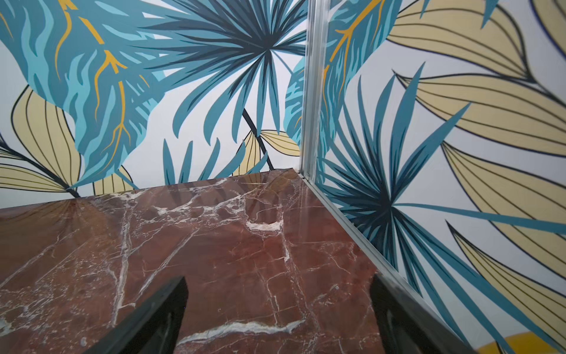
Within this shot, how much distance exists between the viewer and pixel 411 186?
0.285 m

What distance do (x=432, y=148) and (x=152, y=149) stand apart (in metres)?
0.512

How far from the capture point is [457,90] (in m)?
0.215

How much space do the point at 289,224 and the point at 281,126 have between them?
0.262 m

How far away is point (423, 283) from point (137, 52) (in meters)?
0.603

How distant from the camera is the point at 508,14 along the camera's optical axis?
17.2 centimetres

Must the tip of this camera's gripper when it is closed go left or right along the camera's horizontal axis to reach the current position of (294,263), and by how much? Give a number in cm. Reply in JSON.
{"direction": "right", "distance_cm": 2.2}

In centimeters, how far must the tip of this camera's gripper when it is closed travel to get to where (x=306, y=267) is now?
19.9

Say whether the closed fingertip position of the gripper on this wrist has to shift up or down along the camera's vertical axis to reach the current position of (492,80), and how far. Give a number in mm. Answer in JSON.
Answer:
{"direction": "up", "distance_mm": 133}

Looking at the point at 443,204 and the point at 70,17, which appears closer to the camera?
the point at 443,204

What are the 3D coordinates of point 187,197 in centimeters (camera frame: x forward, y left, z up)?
(41.8, 19.0, -4.5)

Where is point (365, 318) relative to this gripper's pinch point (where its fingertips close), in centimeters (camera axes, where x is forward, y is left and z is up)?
(12.5, -9.7, -9.9)

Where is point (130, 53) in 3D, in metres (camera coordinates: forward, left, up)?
(0.371, 0.276, 0.210)

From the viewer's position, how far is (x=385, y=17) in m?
0.288

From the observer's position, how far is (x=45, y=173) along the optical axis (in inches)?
15.56

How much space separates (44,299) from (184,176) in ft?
0.949

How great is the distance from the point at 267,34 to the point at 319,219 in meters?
0.378

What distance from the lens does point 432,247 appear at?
10.54 inches

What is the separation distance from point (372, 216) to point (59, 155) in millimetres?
617

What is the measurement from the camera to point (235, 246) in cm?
30.6

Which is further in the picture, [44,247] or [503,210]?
[44,247]

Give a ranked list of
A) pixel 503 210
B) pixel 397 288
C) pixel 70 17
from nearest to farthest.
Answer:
pixel 397 288
pixel 503 210
pixel 70 17

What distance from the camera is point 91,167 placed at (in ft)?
1.370

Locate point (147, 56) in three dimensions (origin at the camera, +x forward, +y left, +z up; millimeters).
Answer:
(380, 250, 210)

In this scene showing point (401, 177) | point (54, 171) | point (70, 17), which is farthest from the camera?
point (54, 171)

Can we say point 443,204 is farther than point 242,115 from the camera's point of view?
No
